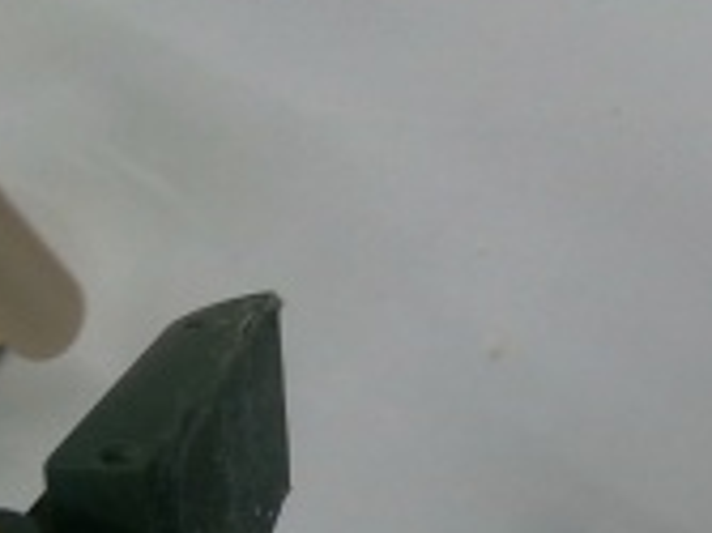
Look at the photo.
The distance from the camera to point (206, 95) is 259 mm.
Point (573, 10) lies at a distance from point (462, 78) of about 38 mm.
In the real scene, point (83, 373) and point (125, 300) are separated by 19 mm, point to point.
